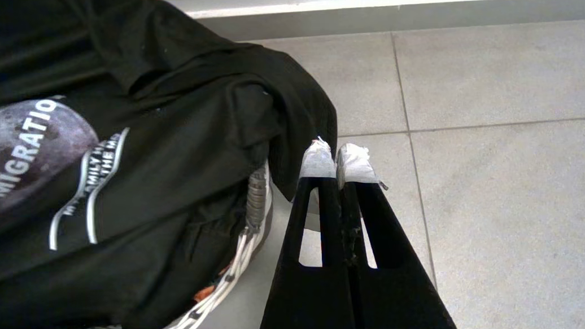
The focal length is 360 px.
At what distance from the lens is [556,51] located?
2.361ft

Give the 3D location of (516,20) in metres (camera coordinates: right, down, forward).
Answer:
(0.464, -0.299, 0.735)

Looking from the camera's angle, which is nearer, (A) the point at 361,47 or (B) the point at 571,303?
(B) the point at 571,303

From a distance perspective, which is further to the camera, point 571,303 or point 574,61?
point 574,61

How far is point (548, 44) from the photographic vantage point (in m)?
0.725

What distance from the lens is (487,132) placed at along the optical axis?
676 millimetres

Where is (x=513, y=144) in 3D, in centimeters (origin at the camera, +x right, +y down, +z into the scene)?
(41.4, -3.8, 66.6)

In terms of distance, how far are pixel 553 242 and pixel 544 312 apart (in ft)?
0.390

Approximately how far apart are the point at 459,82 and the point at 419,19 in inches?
5.91

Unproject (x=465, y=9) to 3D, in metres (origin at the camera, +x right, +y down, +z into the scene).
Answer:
(0.339, -0.304, 0.704)

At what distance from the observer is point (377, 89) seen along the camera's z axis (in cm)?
72.0

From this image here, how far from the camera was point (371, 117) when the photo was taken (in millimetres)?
701

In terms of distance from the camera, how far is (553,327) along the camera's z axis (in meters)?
0.566

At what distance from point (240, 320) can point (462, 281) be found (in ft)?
1.235

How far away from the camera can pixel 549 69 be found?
2.323ft

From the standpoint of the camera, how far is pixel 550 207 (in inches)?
24.66

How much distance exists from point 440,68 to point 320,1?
27.4cm

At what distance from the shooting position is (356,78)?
0.730m

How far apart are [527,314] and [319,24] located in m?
0.637

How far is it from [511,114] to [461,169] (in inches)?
6.03
